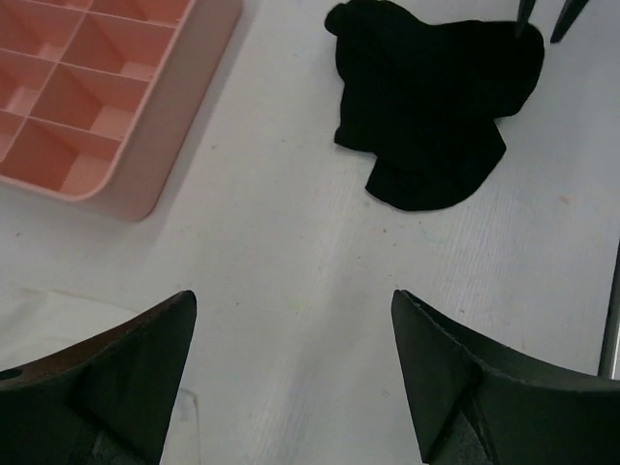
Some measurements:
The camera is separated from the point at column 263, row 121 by 38.1 cm.
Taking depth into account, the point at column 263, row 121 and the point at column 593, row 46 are 33.3 cm apart.
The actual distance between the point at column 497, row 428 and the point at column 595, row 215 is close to 33.1 cm.
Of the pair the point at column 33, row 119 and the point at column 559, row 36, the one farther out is the point at column 33, row 119.
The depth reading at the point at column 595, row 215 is 32.1 cm.
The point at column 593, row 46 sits 36.5 cm from the camera.
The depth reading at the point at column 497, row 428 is 6.8 cm.
